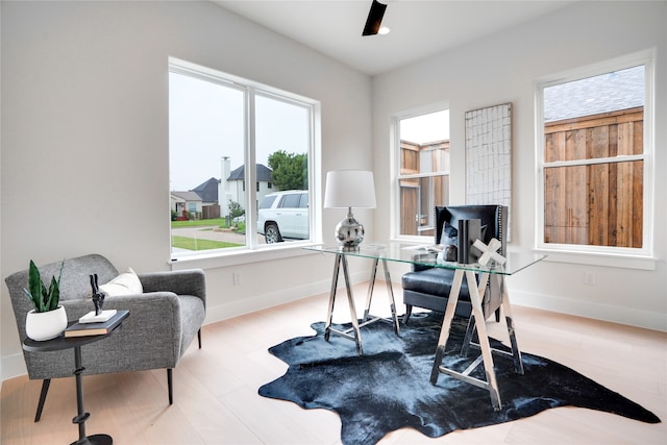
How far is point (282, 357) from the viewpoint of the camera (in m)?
2.35

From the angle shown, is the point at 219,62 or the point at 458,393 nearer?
the point at 458,393

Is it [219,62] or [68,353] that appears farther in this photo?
[219,62]

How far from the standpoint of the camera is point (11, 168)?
2098 millimetres

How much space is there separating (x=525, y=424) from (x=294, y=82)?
3.59 m

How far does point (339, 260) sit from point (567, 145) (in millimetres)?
2607

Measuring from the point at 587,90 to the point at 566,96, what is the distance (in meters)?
0.17

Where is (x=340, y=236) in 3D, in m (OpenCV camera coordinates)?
(0.05, 0.11, 2.63)

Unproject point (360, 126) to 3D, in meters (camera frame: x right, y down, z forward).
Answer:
(0.37, -1.32, 4.58)

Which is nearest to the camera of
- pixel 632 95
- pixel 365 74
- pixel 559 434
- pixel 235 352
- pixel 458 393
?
pixel 559 434

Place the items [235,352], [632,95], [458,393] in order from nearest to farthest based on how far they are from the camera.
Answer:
1. [458,393]
2. [235,352]
3. [632,95]

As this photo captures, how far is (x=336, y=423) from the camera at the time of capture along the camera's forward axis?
5.43ft

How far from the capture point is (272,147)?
12.1ft

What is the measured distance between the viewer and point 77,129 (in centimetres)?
234

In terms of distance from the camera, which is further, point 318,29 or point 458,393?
point 318,29

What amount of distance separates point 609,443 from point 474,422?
56cm

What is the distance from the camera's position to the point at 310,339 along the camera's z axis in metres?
2.66

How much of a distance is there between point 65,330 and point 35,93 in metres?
1.73

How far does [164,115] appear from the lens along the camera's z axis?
2.73m

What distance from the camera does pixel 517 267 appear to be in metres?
1.79

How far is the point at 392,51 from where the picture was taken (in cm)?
400

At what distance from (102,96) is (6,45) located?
532mm

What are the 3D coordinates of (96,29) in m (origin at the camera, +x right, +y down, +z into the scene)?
(-1.71, -1.39, 2.40)
